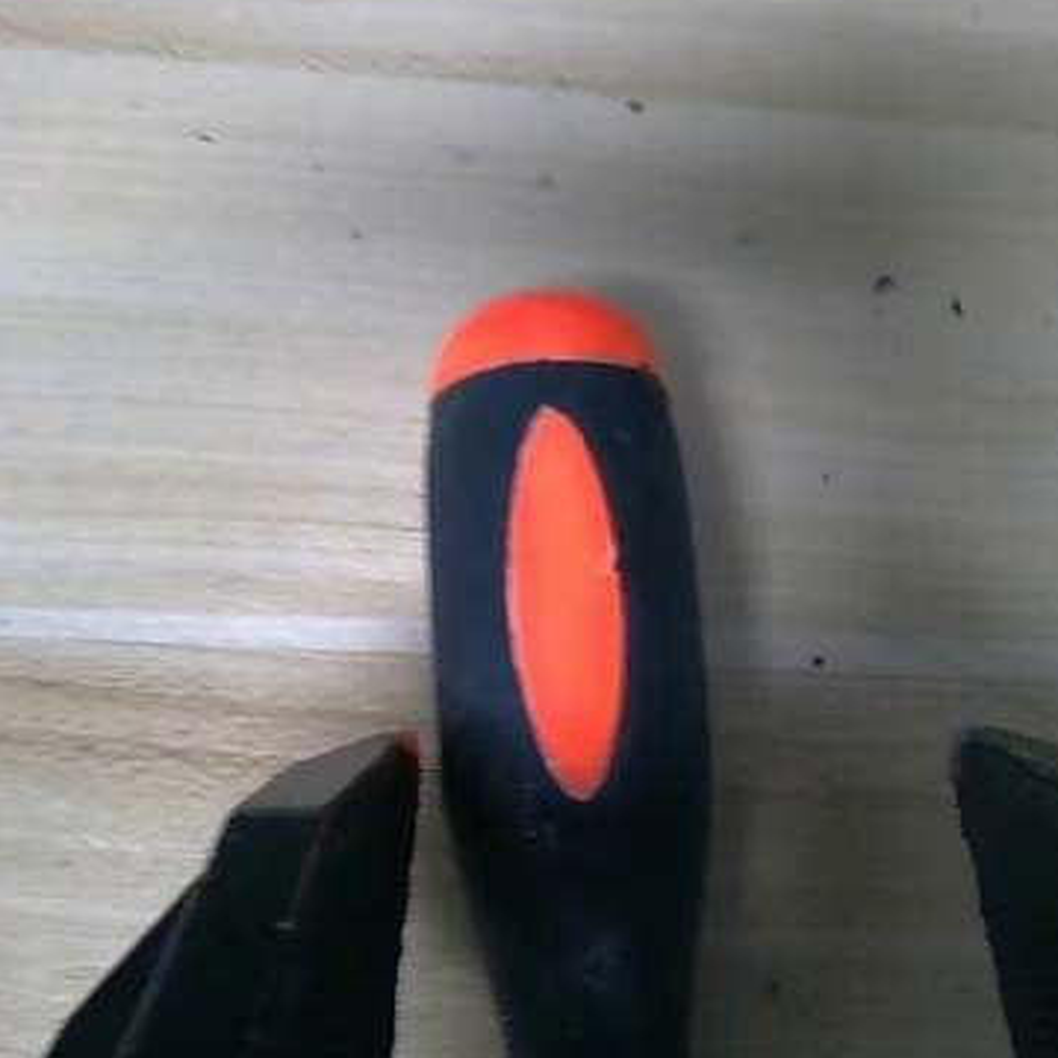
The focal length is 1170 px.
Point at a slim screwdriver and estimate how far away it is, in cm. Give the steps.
Position in the image: (570, 808)
Opposite edges: (448, 813), (710, 798)
Apparent size = sqrt((710 - 448)**2 + (813 - 798)**2) = 262 px
Real size ~ 2.3 cm
Depth = focal length * real size / apparent size = 1170 * 2.3 / 262 = 10.3 cm
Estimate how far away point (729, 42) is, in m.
0.15
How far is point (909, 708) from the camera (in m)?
0.12
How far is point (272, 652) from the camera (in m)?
0.12
